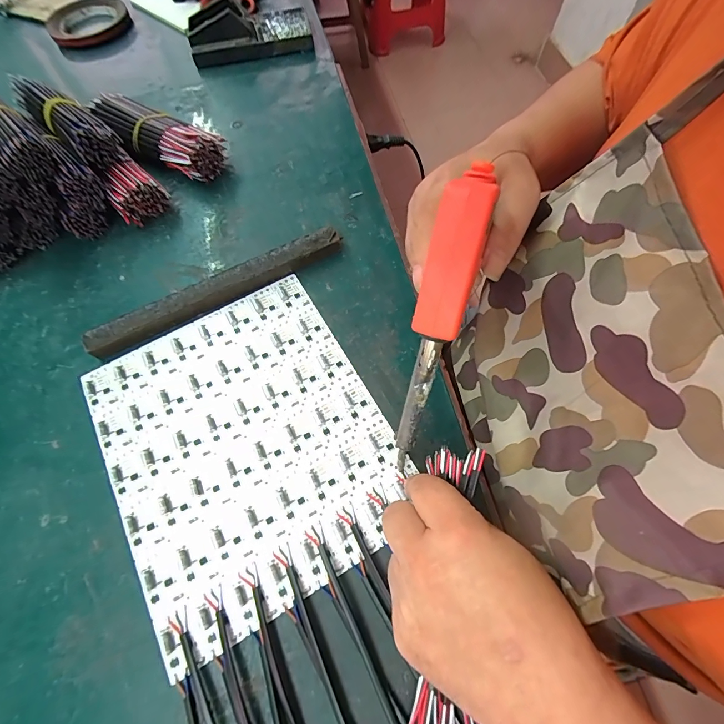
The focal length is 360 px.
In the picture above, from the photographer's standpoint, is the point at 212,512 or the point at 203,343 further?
the point at 203,343

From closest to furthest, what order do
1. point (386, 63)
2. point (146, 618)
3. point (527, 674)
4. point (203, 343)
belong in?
point (527, 674)
point (146, 618)
point (203, 343)
point (386, 63)

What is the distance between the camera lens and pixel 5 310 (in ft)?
1.146

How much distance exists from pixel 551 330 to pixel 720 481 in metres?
0.116

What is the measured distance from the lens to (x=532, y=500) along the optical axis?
8.32 inches

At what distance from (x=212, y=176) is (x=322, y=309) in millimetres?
217

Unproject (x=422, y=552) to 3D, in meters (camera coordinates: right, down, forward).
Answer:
(0.031, 0.097, 0.181)

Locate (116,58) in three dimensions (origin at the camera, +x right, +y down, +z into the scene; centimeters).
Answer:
(-37.8, -46.8, 54.9)

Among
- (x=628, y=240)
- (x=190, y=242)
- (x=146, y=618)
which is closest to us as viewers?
(x=628, y=240)

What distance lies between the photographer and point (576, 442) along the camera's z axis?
203mm

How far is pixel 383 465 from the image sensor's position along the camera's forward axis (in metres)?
0.270

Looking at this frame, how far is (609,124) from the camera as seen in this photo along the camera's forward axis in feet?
0.980

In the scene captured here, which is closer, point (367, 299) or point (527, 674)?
point (527, 674)

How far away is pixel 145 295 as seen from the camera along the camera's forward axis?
1.130 ft

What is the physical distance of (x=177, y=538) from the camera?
257 millimetres

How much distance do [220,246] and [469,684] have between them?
0.383 metres

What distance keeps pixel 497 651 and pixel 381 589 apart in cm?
9.7

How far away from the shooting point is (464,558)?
0.170 m

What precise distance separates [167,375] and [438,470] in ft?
0.780

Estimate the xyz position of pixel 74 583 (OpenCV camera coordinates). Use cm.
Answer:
(-20.3, 15.6, 25.2)

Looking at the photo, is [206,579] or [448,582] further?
[206,579]

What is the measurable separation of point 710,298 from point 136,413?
0.372 m

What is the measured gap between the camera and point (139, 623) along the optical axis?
0.790 feet
